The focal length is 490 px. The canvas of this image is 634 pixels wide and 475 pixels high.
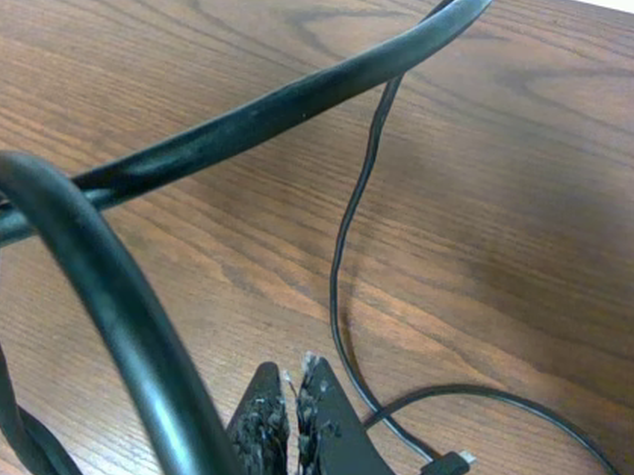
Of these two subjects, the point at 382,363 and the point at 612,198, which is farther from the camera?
the point at 612,198

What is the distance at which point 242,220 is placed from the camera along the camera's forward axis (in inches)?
14.69

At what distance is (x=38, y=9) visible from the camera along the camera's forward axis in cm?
44.8

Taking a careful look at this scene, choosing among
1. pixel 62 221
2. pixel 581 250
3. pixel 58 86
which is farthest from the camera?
pixel 58 86

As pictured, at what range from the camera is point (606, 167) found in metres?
0.39

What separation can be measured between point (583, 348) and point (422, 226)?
13.4 cm

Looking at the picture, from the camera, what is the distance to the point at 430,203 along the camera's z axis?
379 mm

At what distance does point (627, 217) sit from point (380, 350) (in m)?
0.21

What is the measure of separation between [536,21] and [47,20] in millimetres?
448

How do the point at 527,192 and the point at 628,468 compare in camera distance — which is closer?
the point at 628,468

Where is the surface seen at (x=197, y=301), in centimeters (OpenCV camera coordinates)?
(-8.7, 4.7, 35.1)

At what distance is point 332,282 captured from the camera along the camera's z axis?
1.166ft

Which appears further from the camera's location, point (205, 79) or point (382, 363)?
point (205, 79)

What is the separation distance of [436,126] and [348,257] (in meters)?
0.13

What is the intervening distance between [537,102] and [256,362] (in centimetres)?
30.5

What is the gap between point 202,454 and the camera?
4.7cm

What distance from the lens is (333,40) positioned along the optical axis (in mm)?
434

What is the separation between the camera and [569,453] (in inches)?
12.59

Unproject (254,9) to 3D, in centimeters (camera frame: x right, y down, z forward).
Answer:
(-5.8, -21.0, 44.6)

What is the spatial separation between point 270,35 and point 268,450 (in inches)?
16.78

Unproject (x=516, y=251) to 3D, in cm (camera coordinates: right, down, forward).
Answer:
(14.4, 1.0, 36.6)

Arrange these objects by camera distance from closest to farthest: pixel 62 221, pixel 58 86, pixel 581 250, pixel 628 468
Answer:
pixel 62 221 < pixel 628 468 < pixel 581 250 < pixel 58 86

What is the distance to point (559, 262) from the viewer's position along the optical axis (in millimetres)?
363
